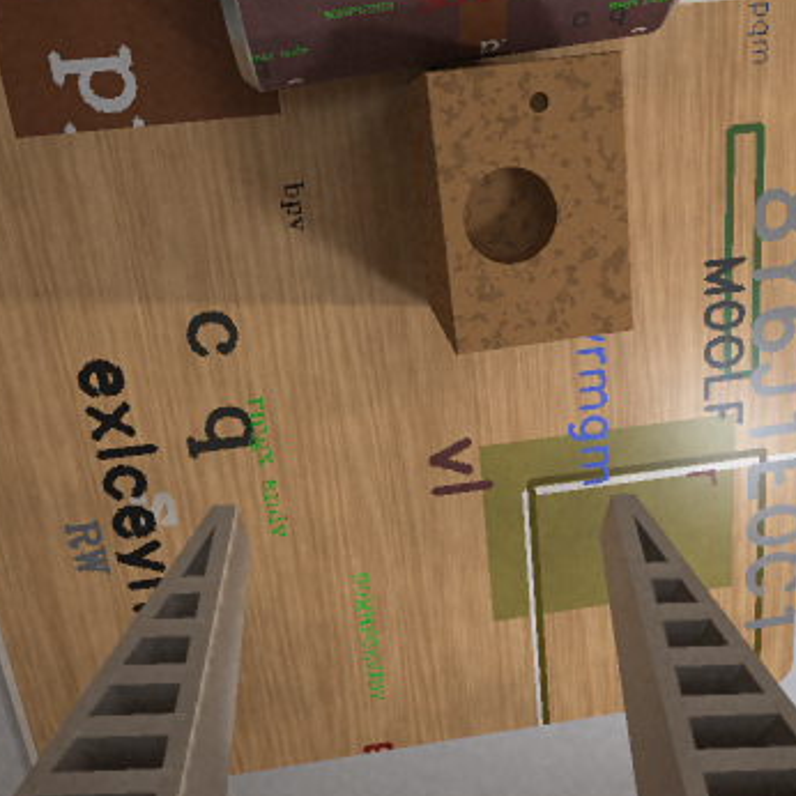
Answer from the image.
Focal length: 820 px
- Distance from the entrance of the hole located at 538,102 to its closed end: 0.4cm
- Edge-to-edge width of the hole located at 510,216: 2.6cm
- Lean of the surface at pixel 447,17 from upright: 53°
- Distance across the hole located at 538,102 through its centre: 0.5cm
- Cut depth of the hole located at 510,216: 1.3cm
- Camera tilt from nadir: 18°
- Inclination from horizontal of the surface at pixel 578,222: 0°
